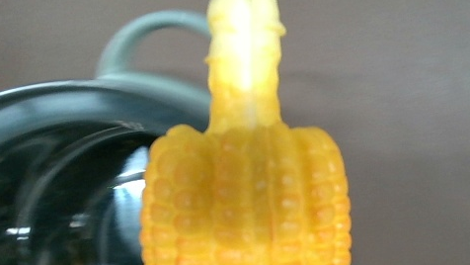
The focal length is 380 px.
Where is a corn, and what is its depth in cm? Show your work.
Position in the image: (245, 213)
Endpoints: (143, 207), (349, 207)
Size in pixels = 349 - 143 = 206 px
True size ≈ 4.6 cm
Depth = focal length * true size / size in pixels = 380 * 4.6 / 206 = 8.5 cm
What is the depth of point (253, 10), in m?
0.091
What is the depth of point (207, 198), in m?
0.081
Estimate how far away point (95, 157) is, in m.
0.259
